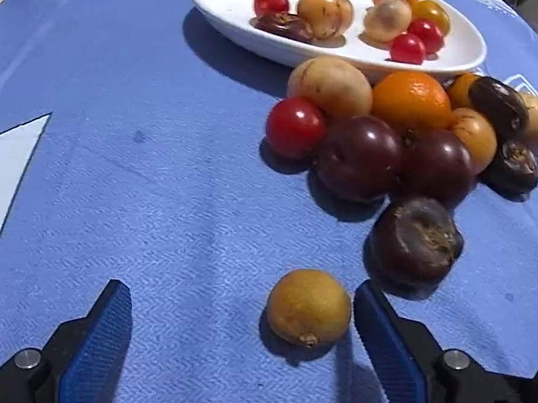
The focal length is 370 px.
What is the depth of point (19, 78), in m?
0.235
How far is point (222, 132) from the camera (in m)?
0.196
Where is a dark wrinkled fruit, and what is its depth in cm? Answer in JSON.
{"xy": [415, 241], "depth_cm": 13.0}
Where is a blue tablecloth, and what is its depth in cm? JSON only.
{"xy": [127, 188], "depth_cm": 16.9}
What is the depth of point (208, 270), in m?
0.143
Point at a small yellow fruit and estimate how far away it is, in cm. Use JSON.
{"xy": [308, 307], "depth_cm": 10.3}
